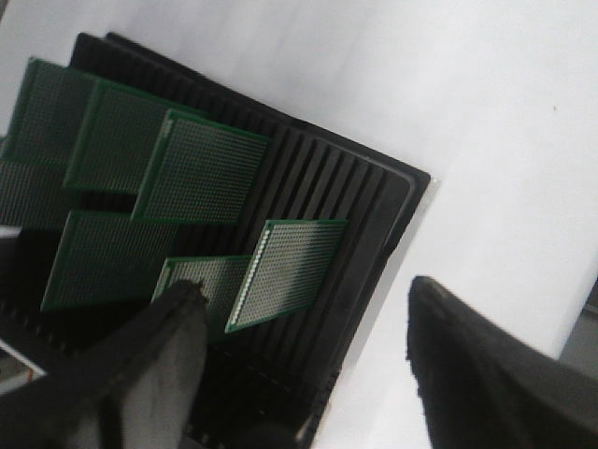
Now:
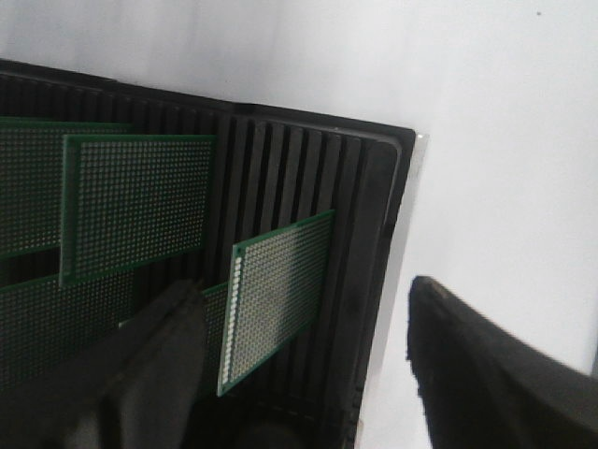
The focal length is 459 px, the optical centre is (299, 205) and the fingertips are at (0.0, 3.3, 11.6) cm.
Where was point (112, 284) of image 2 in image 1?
[163, 232]
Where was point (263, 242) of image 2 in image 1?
[287, 225]
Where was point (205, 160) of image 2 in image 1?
[258, 156]
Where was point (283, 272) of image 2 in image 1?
[296, 255]
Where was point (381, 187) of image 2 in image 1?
[390, 213]
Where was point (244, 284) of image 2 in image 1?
[266, 252]
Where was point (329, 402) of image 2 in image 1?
[307, 379]
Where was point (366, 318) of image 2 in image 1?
[353, 316]
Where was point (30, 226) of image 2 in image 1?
[115, 172]
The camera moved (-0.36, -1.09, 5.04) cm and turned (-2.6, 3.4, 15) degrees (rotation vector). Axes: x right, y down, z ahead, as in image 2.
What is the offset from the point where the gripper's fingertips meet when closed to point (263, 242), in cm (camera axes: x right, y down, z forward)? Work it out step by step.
Same point in image 1: (287, 225)
Lens distortion: small
Corrected for the turn = (287, 225) rotated by (2.6, -3.4, -15) degrees = (263, 210)
Shift in y = 210 - 242 = -32 px
Pixels from centre = 210 - 205 = 5 px
Depth = (focal length * move down - pixels from centre * move ahead) / shift = (459 * (-1.09) - 5 * 5.04) / (-32) = (-500.31 - 25.2) / (-32) = -525.51 / (-32) = 16.4 cm
Right of the camera = (x - centre x) * depth / focal length = (263 - 299) * 16.4 / 459 = -1.3 cm
Down from the camera = (y - centre y) * depth / focal length = (242 - 205) * 16.4 / 459 = 1.3 cm
From the fingertips = (right, down, depth) - fingertips = (-1.3, 1.3, 16.4) - (0.0, 3.3, 11.6) = (-1.3, -2.0, 4.8) cm
Between the fingers? no
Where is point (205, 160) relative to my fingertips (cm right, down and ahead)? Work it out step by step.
Same point in image 1: (258, 156)
Lens distortion: small
Corrected for the turn = (258, 156) rotated by (2.6, -3.4, -15) degrees = (216, 151)
Shift in x = 216 - 205 = 11 px
Pixels from centre = 216 - 299 = -83 px
Depth = (focal length * move right - pixels from centre * move ahead) / shift = (459 * (-0.36) - (-83) * 5.04) / 11 = (-165.24 - (-418.32)) / 11 = 253.08 / 11 = 23.0 cm
Right of the camera = (x - centre x) * depth / focal length = (205 - 299) * 23.0 / 459 = -4.7 cm
Down from the camera = (y - centre y) * depth / focal length = (160 - 205) * 23.0 / 459 = -2.3 cm
From the fingertips = (right, down, depth) - fingertips = (-4.7, -2.3, 23.0) - (0.0, 3.3, 11.6) = (-4.7, -5.6, 11.4) cm
Between the fingers? no
